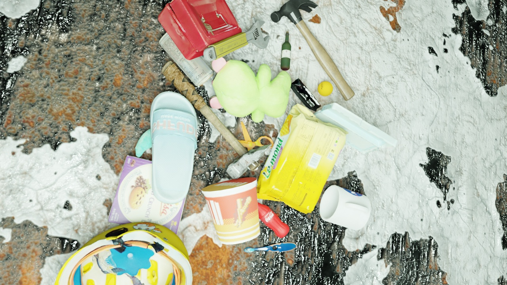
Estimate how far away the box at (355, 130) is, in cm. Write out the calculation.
Opposite edges: (325, 105), (392, 146)
Real size ≈ 20.0 cm
Size in pixels = √((392 - 325)² + (146 - 105)²) = 79 px
Focal length ≈ 360 px
Depth = focal length · real size / size in pixels = 360 · 20.0 / 79 = 91.1 cm
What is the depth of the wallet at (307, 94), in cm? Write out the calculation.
Opposite edges: (292, 82), (316, 110)
Real size ≈ 9.2 cm
Size in pixels = √((316 - 292)² + (110 - 82)²) = 37 px
Depth = focal length · real size / size in pixels = 360 · 9.2 / 37 = 89.5 cm
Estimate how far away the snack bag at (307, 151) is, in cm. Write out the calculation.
Opposite edges: (307, 108), (263, 199)
Real size ≈ 24.5 cm
Size in pixels = √((307 - 263)² + (199 - 108)²) = 101 px
Depth = focal length · real size / size in pixels = 360 · 24.5 / 101 = 87.3 cm
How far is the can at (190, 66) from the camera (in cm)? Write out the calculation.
Opposite edges: (164, 33), (206, 80)
Real size ≈ 14.8 cm
Size in pixels = √((206 - 164)² + (80 - 33)²) = 63 px
Depth = focal length · real size / size in pixels = 360 · 14.8 / 63 = 84.6 cm
